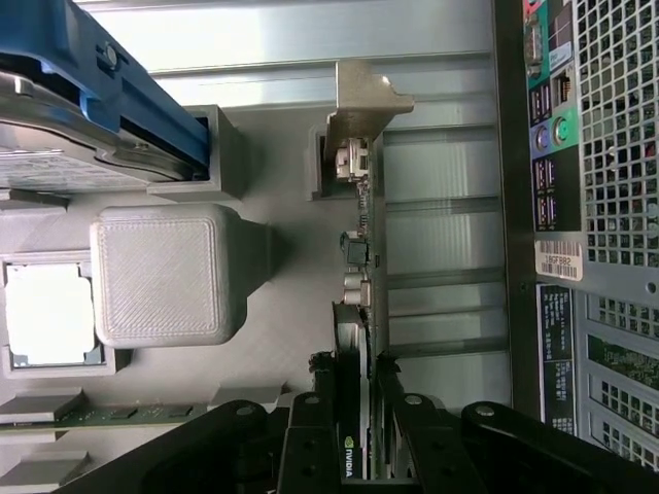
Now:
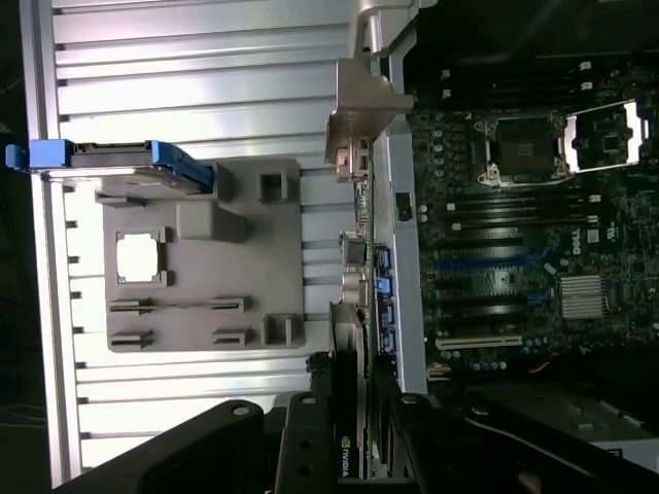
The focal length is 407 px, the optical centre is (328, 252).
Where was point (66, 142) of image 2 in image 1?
out of view
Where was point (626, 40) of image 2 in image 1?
out of view
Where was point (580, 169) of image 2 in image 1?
out of view
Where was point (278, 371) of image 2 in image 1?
out of view
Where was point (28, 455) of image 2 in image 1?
out of view
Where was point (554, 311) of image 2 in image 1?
out of view
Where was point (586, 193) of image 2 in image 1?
out of view
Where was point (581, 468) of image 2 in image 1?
on the gripper
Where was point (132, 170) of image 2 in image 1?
out of view
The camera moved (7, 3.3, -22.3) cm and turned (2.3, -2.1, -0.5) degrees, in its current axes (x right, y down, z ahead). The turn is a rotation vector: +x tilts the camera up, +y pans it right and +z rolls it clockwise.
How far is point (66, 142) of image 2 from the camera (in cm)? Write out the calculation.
In image 1: out of view, so can't triangulate
Depth ≈ 28.9 cm
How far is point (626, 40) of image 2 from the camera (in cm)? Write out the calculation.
In image 1: out of view, so can't triangulate
Depth ≈ 39.1 cm
